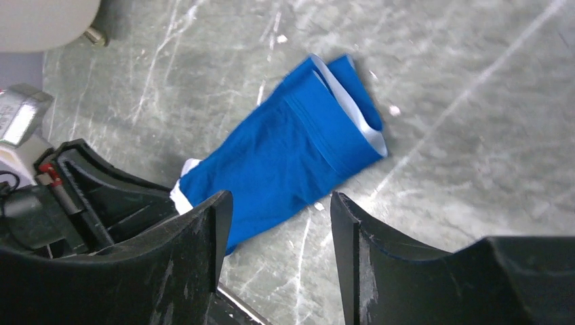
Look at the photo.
camera to the spot at [402, 58] distance pls
Answer: ~0.195 metres
What's nearer the camera in this picture, the spot at [482, 269] or the spot at [287, 16]?
Answer: the spot at [482, 269]
How much distance separates the camera from the spot at [266, 275]?
Answer: ~0.280 metres
depth check: the spot at [244, 24] vs the spot at [443, 18], which is farther
Answer: the spot at [244, 24]
Between the spot at [443, 18] and the spot at [266, 275], what's the distance?
Answer: ~0.250 metres
Work out how far the spot at [370, 122] is from the spot at [244, 24].
Answer: ~0.152 metres
